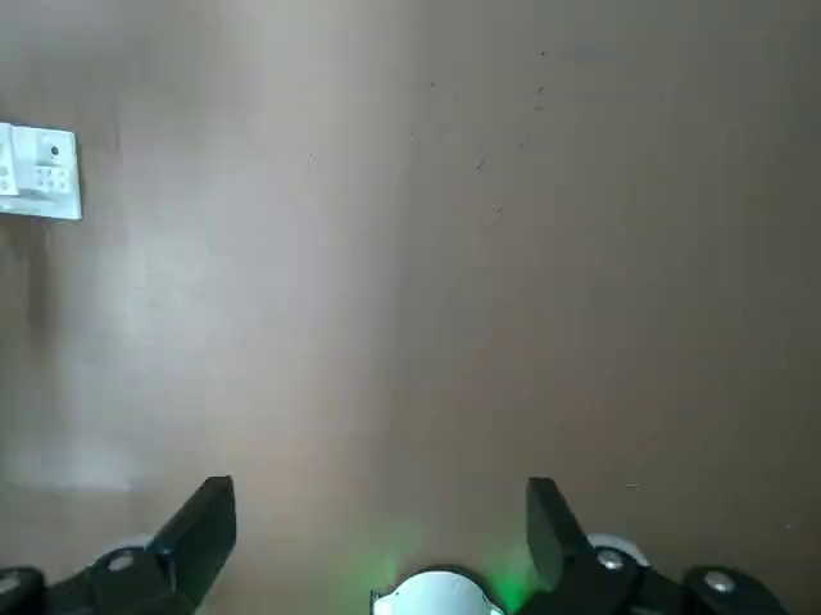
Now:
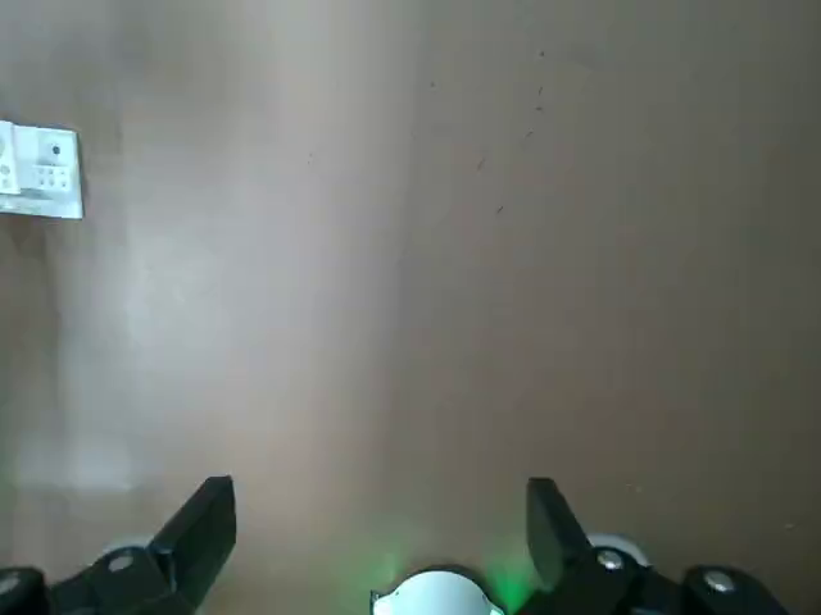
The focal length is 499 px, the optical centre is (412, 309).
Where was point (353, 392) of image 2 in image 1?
[352, 392]
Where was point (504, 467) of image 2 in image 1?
[503, 467]
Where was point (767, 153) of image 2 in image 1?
[766, 152]
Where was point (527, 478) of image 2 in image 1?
[527, 479]
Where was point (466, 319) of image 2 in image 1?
[464, 319]
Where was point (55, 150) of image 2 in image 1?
[54, 151]
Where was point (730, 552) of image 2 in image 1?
[729, 552]
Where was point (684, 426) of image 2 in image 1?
[683, 425]
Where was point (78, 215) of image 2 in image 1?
[77, 216]
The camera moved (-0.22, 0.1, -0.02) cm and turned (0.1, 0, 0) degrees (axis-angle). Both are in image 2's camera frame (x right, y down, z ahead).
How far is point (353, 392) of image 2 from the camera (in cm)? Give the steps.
Same point in image 1: (352, 392)
Lens distortion: small
Corrected for the turn = (352, 392) rotated by (-0.1, 0, 0) degrees = (352, 393)
Disparity in x = 352 - 353 = -1 px, too small to triangulate
Depth by eye ~ 63.6 cm
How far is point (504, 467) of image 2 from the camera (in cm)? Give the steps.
Same point in image 1: (503, 467)
Lens distortion: small
Corrected for the turn = (503, 467) rotated by (-0.1, 0, 0) degrees = (503, 468)
Disparity in x = 503 - 504 = -1 px, too small to triangulate
Depth by eye ~ 65.5 cm
